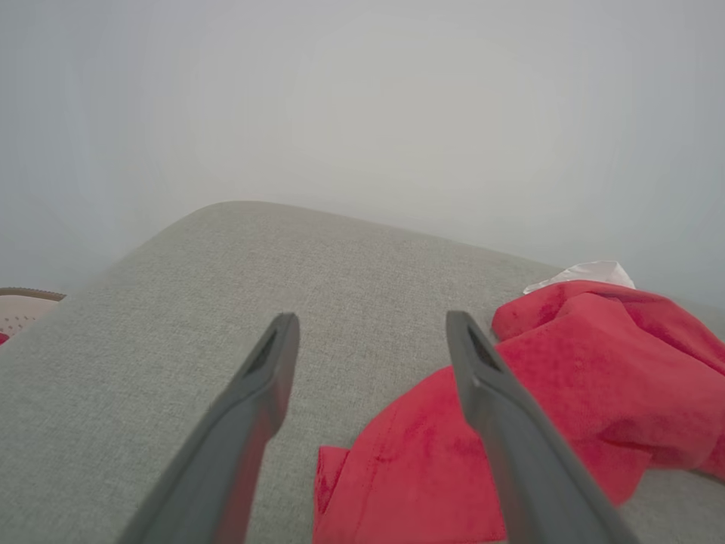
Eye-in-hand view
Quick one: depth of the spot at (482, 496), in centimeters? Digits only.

19.2

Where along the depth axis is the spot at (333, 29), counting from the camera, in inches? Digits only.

19.4

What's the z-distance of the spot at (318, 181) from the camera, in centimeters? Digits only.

62.6

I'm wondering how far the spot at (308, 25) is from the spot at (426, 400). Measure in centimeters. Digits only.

50.5

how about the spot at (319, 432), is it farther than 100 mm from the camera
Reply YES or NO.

YES

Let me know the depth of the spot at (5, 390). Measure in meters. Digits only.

0.239

